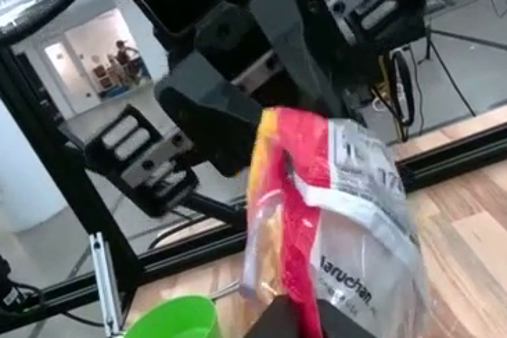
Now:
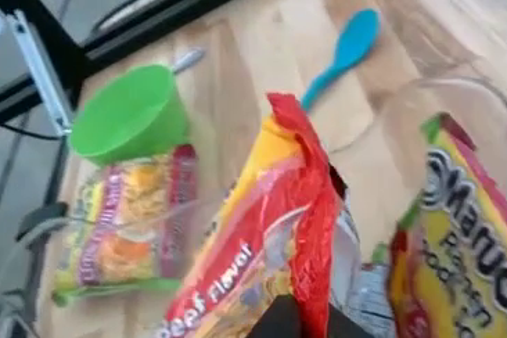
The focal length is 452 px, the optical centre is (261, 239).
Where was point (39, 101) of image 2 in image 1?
[96, 299]
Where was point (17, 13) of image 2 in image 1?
[97, 234]
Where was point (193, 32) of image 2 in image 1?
[235, 263]
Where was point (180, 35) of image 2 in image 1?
[225, 264]
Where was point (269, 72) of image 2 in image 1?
hidden
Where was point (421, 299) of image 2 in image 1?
out of view
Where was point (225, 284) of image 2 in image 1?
out of view
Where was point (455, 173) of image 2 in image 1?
out of view
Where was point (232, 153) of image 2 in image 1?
out of view
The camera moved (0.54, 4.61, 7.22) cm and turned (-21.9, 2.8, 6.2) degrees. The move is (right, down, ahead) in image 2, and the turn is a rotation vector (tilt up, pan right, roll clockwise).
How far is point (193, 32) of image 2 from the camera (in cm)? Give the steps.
In image 1: (235, 263)
Lens distortion: small
Corrected for the turn = (235, 263) rotated by (21.9, -2.8, -6.2) degrees = (204, 89)
Parallax in y = 89 − 32 = 57 px
Pixels from centre = 89 − 239 = -150 px
Depth = (focal length × move down − pixels from centre × move ahead) / parallax = (452 × 4.61 − (-150) × 7.22) / 57 = (2083.72 − (-1083)) / 57 = 3166.72 / 57 = 55.6 cm
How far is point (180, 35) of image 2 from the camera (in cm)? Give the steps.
In image 1: (225, 264)
Lens distortion: small
Corrected for the turn = (225, 264) rotated by (21.9, -2.8, -6.2) degrees = (193, 91)
Parallax in y = 91 − 35 = 56 px
Pixels from centre = 91 − 239 = -148 px
Depth = (focal length × move down − pixels from centre × move ahead) / parallax = (452 × 4.61 − (-148) × 7.22) / 56 = (2083.72 − (-1068.56)) / 56 = 3152.28 / 56 = 56.3 cm
